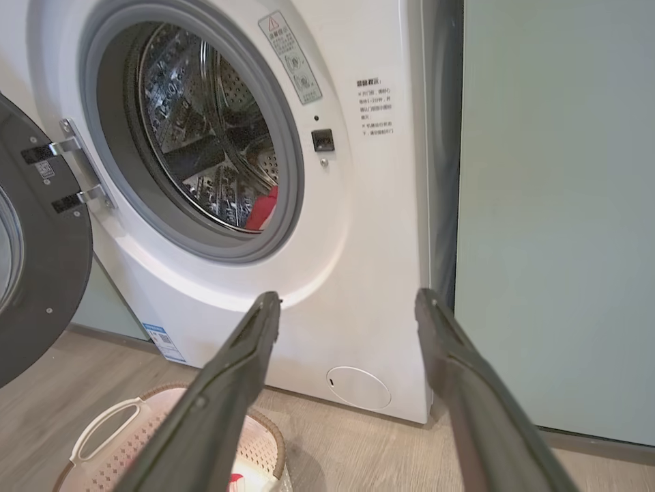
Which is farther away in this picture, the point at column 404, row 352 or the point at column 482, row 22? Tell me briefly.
My answer is the point at column 404, row 352.
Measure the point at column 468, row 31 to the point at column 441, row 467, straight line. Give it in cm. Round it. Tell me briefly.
Roughly 57 centimeters in a straight line.
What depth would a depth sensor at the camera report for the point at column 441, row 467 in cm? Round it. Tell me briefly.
It's 49 centimeters away.
